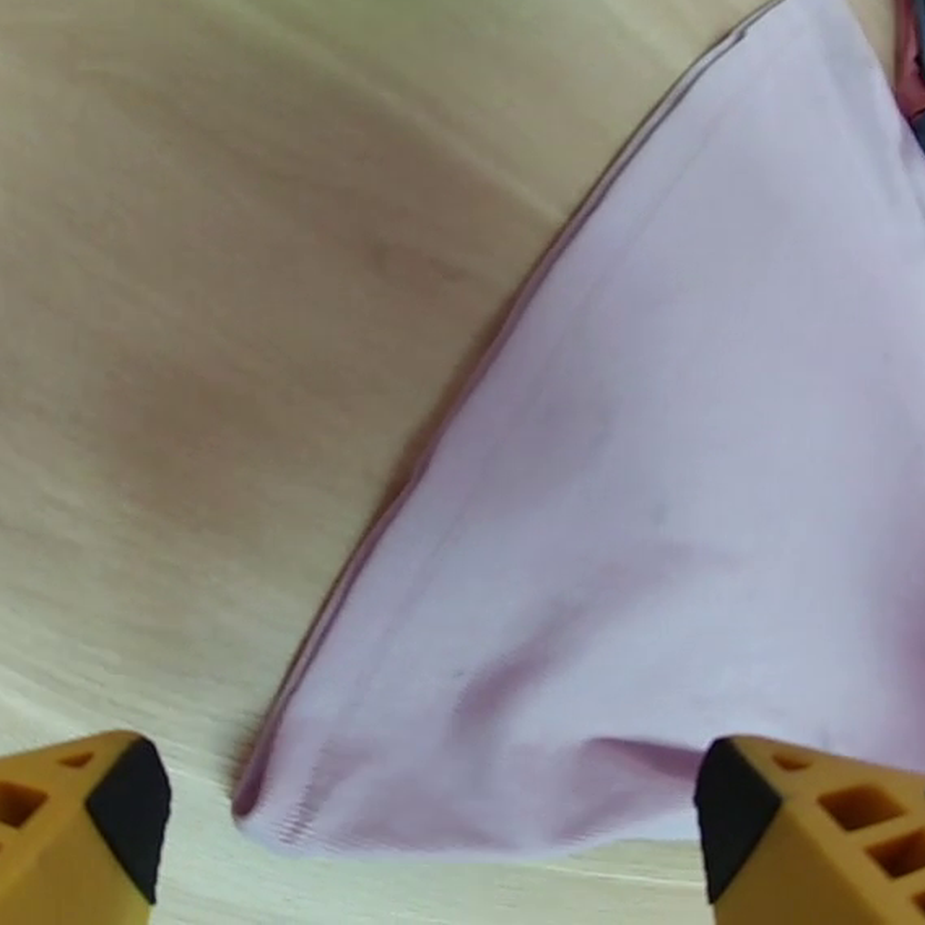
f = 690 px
Relative to the gripper, how far over to the left or right is the shirt at x=707, y=472?
=> 4 inches right
Is the shirt at x=707, y=472 beyond where the jaws end up after a 2 inches advance along their pointing direction?
=> yes
